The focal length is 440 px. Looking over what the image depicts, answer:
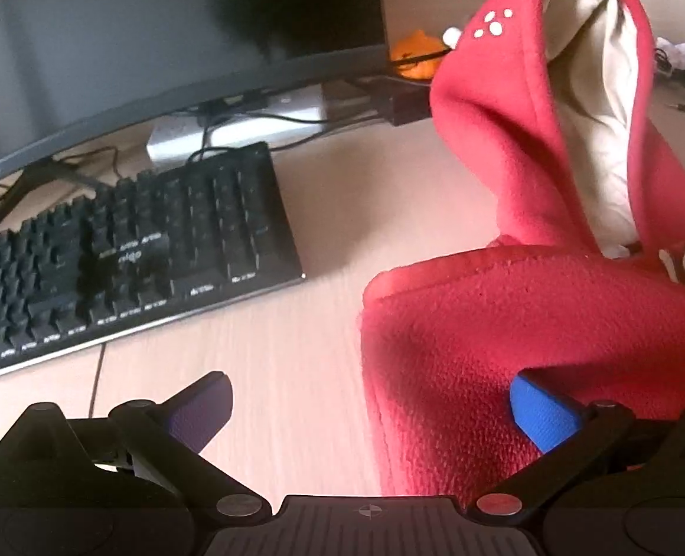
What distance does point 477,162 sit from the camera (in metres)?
0.263

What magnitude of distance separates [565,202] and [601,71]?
0.350ft

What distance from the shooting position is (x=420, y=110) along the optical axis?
0.390 metres

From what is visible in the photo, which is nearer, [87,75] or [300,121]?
[87,75]

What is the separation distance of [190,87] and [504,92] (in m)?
0.213

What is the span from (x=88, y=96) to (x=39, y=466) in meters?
0.299

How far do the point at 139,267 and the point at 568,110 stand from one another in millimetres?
302

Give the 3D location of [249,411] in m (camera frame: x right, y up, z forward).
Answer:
(-0.048, -0.069, 0.223)

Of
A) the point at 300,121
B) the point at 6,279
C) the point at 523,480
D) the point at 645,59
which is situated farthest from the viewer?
the point at 300,121

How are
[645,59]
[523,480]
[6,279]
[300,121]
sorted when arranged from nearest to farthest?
[523,480] < [645,59] < [6,279] < [300,121]

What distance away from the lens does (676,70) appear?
1.270 feet

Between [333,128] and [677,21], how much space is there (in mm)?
456

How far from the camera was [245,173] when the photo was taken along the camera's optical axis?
0.302 m

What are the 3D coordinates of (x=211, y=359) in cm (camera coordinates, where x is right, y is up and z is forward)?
(-7.4, -4.6, 24.6)

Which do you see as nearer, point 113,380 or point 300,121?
point 113,380

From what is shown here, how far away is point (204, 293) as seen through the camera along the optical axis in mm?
260

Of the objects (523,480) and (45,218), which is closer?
(523,480)

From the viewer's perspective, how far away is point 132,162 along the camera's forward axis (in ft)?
1.309

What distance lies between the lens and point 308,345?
9.86 inches

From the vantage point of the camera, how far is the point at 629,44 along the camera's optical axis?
0.737ft

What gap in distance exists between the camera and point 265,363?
9.58 inches

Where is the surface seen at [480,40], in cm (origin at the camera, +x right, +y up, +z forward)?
(8.5, 15.0, 24.6)

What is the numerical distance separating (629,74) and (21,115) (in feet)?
1.432
